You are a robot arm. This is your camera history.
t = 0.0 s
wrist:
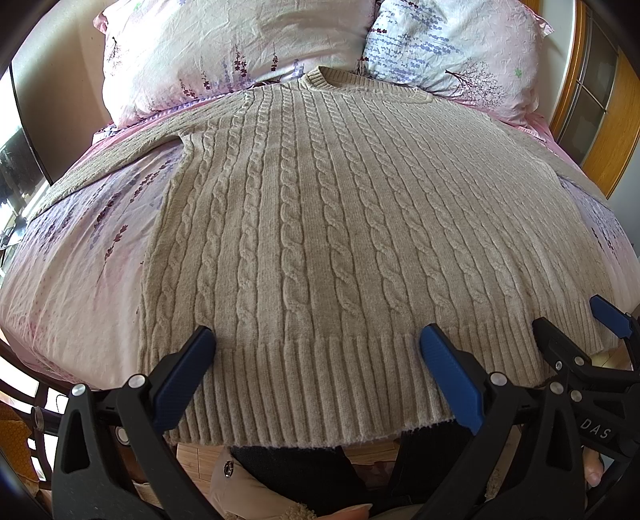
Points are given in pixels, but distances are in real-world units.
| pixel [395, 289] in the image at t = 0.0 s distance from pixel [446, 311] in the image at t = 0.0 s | 3cm |
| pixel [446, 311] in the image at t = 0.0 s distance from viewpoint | 11cm |
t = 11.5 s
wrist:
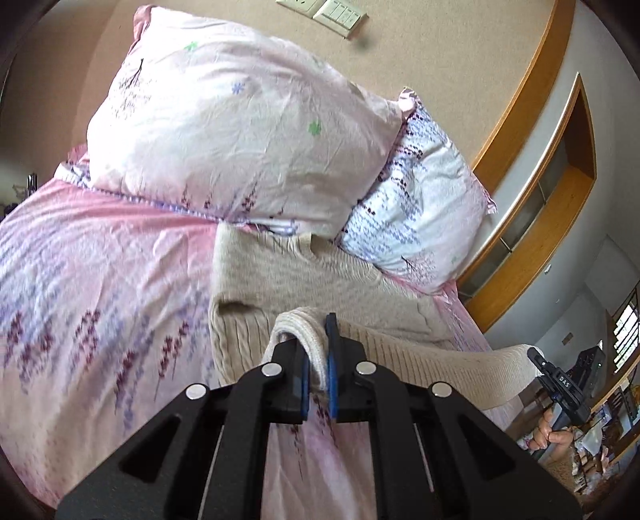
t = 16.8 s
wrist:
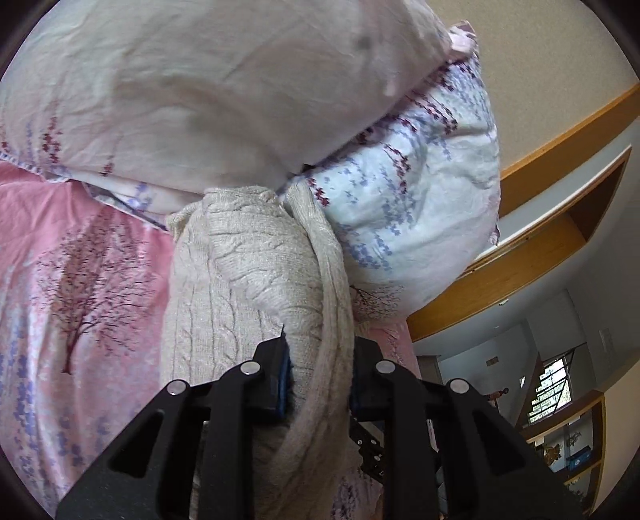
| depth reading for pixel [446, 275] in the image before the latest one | 58cm |
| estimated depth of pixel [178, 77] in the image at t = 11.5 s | 23cm |
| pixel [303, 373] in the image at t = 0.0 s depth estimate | 9cm |
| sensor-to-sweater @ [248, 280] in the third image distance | 12cm |
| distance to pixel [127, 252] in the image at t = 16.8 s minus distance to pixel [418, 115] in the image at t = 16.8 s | -5cm |
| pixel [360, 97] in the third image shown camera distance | 16cm |
